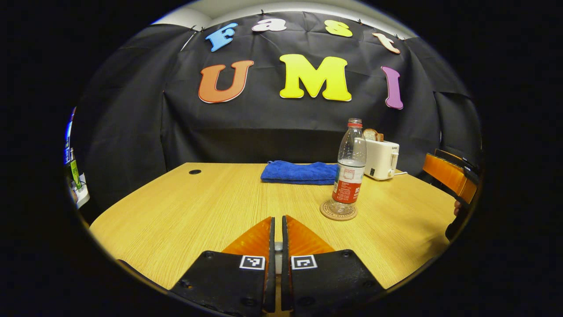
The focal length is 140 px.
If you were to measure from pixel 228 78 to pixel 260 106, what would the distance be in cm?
27.2

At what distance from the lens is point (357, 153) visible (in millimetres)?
218

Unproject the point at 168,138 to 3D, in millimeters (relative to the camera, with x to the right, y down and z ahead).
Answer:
(-633, -142, 606)

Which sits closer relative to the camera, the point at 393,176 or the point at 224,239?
the point at 224,239

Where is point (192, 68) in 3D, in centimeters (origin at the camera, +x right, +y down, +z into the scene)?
(-51.8, -63.0, 53.4)

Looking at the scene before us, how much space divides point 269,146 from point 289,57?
538 millimetres

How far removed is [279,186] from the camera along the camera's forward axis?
409 millimetres

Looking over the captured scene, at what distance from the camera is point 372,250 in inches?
5.53

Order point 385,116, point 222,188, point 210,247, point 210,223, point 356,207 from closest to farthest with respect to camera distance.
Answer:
point 210,247, point 210,223, point 356,207, point 222,188, point 385,116

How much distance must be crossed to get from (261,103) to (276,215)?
53.0 centimetres

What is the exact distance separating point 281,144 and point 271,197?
32.6cm

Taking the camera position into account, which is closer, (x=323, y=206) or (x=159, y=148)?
(x=323, y=206)

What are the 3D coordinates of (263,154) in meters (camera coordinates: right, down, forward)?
(-0.072, -0.034, 0.634)

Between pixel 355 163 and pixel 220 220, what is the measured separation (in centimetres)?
28.1

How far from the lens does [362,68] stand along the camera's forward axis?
0.483m

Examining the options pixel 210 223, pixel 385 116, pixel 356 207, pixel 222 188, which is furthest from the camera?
pixel 385 116

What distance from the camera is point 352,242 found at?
6.75 inches

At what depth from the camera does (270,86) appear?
1.860ft

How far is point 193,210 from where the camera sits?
0.825 feet

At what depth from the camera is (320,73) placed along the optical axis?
52.4 centimetres

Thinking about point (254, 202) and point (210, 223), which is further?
point (254, 202)

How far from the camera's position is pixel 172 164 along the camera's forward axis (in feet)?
2.104

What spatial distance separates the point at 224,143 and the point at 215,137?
56 millimetres
